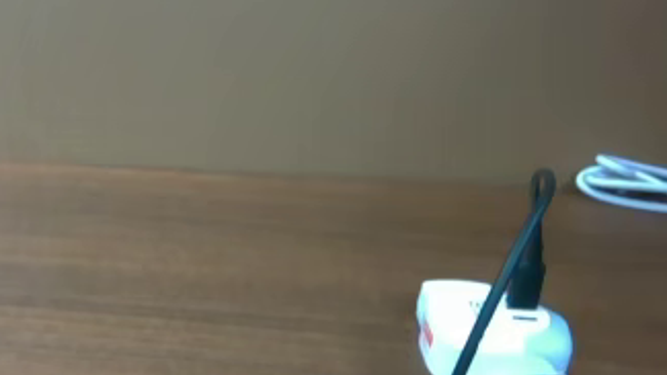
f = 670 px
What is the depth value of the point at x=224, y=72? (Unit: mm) 593 mm
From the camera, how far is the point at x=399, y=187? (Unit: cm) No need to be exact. 64 cm
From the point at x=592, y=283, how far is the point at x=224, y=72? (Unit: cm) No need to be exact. 34 cm
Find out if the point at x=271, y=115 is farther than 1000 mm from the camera no
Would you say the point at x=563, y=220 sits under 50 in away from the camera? yes
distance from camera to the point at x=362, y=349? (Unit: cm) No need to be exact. 41 cm
